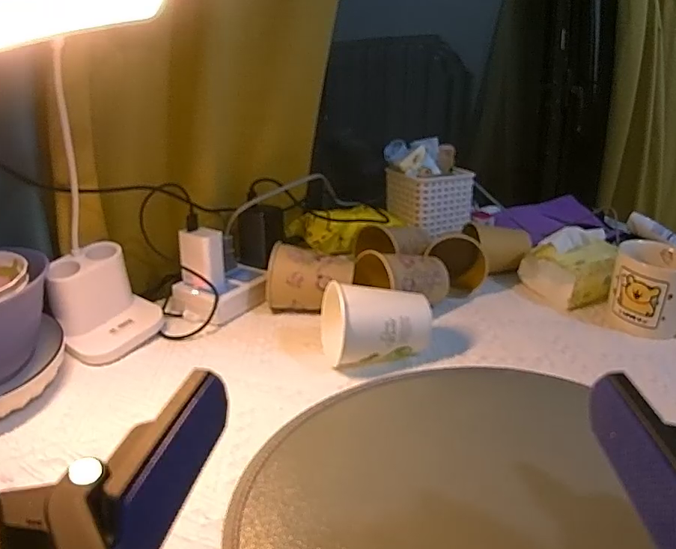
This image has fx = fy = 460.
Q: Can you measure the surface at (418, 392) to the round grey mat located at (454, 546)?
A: Approximately 14.8 cm.
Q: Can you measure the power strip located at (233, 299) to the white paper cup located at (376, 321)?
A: Approximately 17.0 cm.
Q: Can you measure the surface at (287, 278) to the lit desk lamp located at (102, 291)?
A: Approximately 18.7 cm.
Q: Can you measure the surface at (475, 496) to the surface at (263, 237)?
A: Approximately 35.7 cm.
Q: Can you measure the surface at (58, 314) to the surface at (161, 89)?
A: Approximately 25.7 cm.
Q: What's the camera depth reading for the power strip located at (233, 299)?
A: The depth is 46.3 cm.
